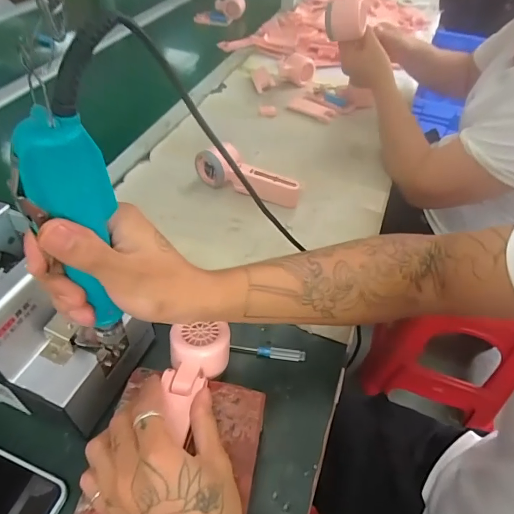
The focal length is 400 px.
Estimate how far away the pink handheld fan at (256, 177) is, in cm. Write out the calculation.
Edges: (195, 158), (300, 187)
True size ≈ 17.2 cm
Size in the image = sqrt((300 - 195)^2 + (187 - 158)^2) = 109 px
Distance = focal length * true size / size in the image = 400 * 17.2 / 109 = 63.1 cm
